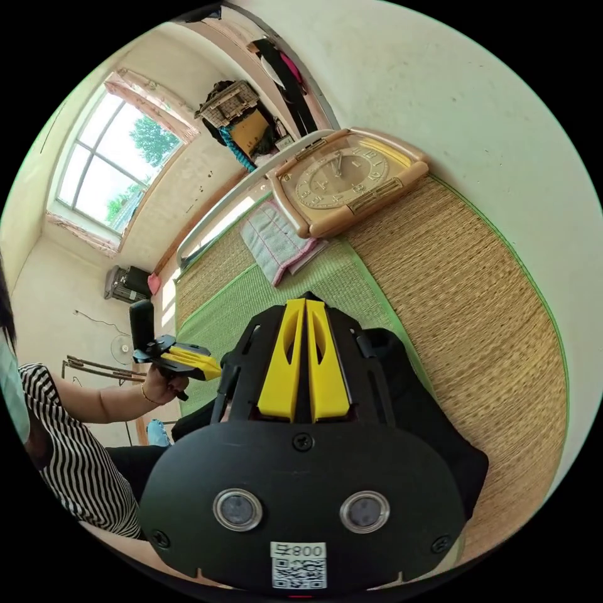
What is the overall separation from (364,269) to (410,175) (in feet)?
1.128

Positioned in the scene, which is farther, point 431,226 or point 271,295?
point 271,295

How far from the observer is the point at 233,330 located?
27.19 inches

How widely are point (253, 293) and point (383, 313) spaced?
1.608ft

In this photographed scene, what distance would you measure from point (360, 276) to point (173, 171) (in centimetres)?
379.7

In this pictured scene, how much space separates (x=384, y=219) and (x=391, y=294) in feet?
0.835

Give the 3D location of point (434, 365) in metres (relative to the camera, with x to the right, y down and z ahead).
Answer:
(0.314, 0.142, 0.340)

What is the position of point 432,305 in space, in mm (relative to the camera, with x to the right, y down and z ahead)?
(324, -3, 377)

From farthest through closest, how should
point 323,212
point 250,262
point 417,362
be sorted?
point 250,262 > point 323,212 > point 417,362

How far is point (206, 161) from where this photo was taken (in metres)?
2.220

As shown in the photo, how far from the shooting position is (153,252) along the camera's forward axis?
319.7cm

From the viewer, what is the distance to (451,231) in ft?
1.237

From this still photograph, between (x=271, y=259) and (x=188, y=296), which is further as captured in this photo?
(x=188, y=296)

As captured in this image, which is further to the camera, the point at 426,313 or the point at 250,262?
the point at 250,262

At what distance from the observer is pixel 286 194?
65.4 centimetres

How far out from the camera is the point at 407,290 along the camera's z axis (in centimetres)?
41.8

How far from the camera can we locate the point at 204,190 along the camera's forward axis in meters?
2.678

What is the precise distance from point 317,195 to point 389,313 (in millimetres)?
489

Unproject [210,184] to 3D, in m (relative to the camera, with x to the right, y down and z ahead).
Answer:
(-1.800, -2.336, 2.636)

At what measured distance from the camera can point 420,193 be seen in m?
0.444

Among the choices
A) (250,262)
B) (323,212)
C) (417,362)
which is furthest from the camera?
(250,262)

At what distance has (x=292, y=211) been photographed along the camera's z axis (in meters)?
0.601

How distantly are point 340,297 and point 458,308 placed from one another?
0.328 metres
